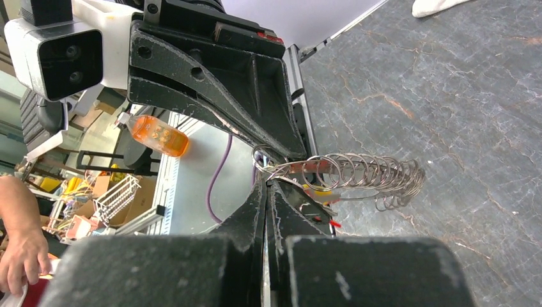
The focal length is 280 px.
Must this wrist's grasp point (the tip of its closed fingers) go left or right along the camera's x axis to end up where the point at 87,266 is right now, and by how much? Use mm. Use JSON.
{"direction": "left", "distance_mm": 19}

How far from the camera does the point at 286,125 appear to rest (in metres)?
0.178

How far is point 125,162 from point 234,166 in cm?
138.9

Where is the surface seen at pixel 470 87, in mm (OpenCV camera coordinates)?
(280, -93, 381)

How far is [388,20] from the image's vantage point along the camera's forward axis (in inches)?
21.08

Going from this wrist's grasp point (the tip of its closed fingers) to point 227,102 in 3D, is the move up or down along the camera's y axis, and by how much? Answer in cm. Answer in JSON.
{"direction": "up", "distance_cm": 4.8}

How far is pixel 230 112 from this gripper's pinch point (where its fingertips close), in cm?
5.2

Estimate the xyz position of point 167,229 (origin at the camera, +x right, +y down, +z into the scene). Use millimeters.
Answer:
(-277, 204, 744)

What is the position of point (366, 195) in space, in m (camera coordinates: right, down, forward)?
(0.146, 0.062, 0.416)

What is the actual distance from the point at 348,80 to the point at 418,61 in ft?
0.419

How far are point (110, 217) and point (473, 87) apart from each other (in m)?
2.874

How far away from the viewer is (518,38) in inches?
14.46

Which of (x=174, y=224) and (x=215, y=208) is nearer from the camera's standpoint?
(x=215, y=208)

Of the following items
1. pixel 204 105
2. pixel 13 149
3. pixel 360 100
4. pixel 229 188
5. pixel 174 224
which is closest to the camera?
pixel 204 105

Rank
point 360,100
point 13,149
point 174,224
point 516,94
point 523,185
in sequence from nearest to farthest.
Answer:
1. point 523,185
2. point 516,94
3. point 360,100
4. point 174,224
5. point 13,149

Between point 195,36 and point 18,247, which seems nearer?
point 195,36

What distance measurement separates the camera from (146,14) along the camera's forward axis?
16.4 centimetres

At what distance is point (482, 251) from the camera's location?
29.9 centimetres

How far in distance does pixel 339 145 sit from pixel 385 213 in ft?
0.487

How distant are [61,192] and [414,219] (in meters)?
4.342

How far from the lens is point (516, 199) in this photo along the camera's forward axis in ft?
0.981

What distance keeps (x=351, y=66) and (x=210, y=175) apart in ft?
1.392

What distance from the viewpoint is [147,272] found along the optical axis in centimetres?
3.1

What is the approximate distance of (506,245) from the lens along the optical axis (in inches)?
11.36

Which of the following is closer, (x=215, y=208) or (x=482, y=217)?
(x=482, y=217)

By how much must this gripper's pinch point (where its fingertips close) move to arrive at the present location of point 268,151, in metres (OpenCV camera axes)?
(0.001, -0.019, 0.019)

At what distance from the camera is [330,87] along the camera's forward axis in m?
0.566
